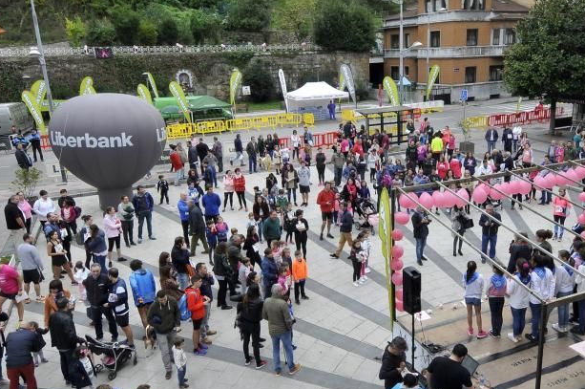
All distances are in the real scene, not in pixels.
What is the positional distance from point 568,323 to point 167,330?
656 cm

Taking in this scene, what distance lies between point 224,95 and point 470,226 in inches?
1473

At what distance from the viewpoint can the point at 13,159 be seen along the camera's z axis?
29359 mm

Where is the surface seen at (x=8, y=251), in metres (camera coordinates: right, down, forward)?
(-7.91, 1.60, 15.46)

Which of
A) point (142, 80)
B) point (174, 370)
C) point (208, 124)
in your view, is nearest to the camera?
point (174, 370)

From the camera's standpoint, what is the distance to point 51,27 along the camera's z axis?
1905 inches

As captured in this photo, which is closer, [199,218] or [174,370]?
[174,370]

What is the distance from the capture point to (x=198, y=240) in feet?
48.0

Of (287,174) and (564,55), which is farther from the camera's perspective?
(564,55)

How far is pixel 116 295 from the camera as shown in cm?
940

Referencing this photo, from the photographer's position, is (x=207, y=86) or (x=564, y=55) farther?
(x=207, y=86)

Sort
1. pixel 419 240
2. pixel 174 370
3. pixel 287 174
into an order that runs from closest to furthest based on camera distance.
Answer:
1. pixel 174 370
2. pixel 419 240
3. pixel 287 174

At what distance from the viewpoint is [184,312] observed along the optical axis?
1004 cm

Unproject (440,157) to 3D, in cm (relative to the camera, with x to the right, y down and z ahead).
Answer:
(582, -146, 2032)

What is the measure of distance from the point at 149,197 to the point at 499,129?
21243mm

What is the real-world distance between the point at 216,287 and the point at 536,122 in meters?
27.2

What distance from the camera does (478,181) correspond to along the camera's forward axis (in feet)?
33.3

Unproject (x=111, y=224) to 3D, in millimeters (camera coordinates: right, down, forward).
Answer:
(-4506, 739, 13640)

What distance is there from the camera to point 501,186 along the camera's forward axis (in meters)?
10.8

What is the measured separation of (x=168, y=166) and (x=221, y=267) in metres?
14.3

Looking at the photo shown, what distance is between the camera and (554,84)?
24892 mm

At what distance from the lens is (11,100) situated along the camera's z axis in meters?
41.7

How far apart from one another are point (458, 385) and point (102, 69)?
140ft
